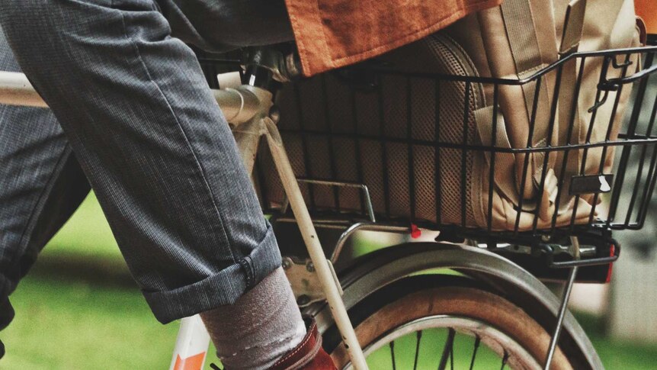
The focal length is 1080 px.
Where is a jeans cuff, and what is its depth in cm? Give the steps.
Location: (217, 284)
Edges: (155, 316), (280, 253)
Apparent span = sqrt((280 - 155)**2 + (316 - 253)**2) = 140 px
True span ~ 17.5 cm
Distance from the camera = focal length * true span / apparent span = 1080 * 17.5 / 140 = 135.0 cm
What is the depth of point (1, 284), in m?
1.65
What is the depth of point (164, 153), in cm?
131.4
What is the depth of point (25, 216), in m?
1.70
